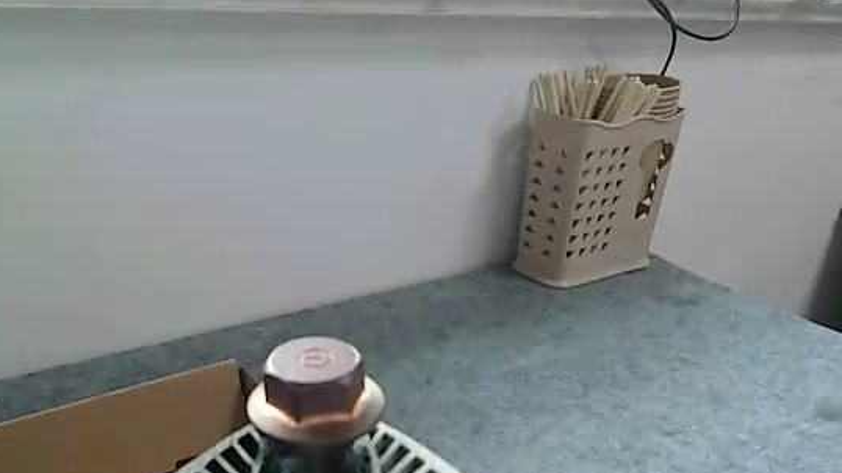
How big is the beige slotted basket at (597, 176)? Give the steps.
Actual span ≈ 15.5 cm
Edges: (587, 281), (606, 124)
Span in the image = sqrt((606 - 587)^2 + (281 - 124)^2) = 158 px
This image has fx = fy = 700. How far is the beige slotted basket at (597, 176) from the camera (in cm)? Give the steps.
Distance from the camera = focal length * actual span / span in the image = 700 * 15.5 / 158 = 68.7 cm
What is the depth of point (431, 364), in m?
0.542
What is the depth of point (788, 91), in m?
0.831
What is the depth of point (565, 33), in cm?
64.0
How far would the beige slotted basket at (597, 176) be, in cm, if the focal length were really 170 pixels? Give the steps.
Distance from the camera = focal length * actual span / span in the image = 170 * 15.5 / 158 = 16.7 cm
